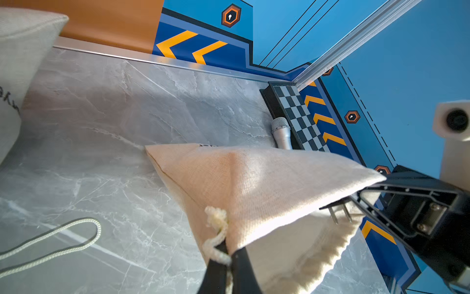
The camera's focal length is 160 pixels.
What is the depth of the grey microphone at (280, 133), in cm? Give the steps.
True size ≈ 4.5 cm
Endpoints: (272, 134), (290, 132)
Size in the image = sqrt((290 - 272)^2 + (134 - 132)^2) = 18 px
Depth = focal length * true size / size in the image = 160 * 4.5 / 18 = 40.0 cm
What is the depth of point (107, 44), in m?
0.310
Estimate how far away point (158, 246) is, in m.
0.223
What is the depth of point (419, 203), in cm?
15.4
